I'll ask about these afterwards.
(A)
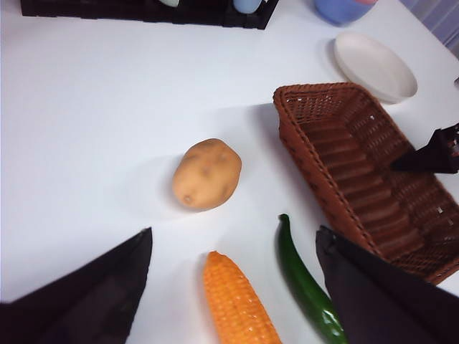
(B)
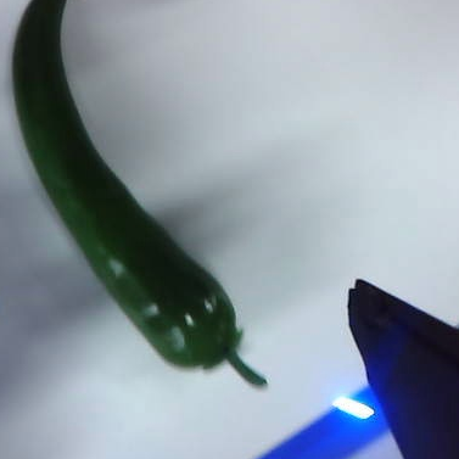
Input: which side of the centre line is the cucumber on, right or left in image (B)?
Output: left
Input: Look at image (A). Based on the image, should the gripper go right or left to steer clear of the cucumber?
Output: left
